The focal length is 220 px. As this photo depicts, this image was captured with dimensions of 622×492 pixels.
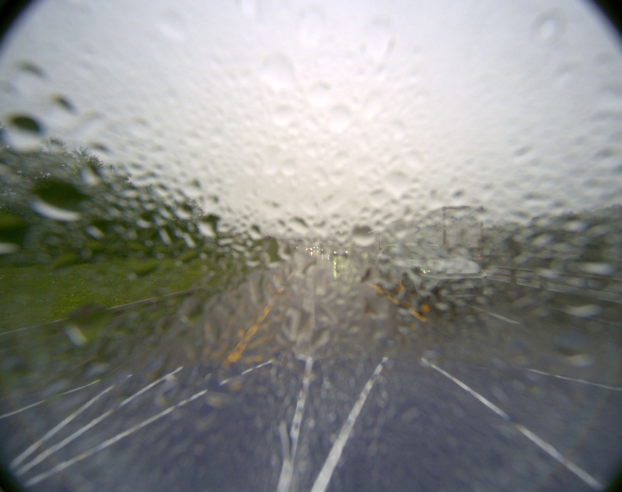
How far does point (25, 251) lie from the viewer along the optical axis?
17.9m

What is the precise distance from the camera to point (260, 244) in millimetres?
78779

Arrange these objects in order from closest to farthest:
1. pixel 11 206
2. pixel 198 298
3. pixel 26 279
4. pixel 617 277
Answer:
pixel 198 298 < pixel 617 277 < pixel 26 279 < pixel 11 206

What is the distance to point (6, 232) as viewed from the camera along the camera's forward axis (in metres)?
17.7

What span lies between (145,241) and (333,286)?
86.2 ft

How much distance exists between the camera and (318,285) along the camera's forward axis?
937 cm

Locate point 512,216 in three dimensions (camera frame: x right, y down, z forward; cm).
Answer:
(1135, -179, 1236)

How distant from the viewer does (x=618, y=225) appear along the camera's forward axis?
26.6 m

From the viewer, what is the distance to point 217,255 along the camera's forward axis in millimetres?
36556

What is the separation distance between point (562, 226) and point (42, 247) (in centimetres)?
6307

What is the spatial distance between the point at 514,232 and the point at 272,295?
170 ft

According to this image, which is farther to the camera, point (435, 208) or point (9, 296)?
point (435, 208)

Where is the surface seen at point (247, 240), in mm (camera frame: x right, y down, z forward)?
(-22317, -2801, 75244)

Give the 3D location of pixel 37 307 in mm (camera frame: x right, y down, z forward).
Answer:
(-8383, 1801, 6659)

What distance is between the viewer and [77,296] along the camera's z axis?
8.23 m

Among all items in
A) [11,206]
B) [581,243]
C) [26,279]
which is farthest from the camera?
[581,243]

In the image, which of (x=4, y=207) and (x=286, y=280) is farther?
(x=4, y=207)

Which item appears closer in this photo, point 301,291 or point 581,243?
point 301,291

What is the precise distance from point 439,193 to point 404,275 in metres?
9.96

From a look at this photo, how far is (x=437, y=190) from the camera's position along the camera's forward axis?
1367 centimetres

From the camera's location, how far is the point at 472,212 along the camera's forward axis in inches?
501

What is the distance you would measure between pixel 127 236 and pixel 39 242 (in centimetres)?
603

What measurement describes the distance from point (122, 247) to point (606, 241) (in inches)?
2342
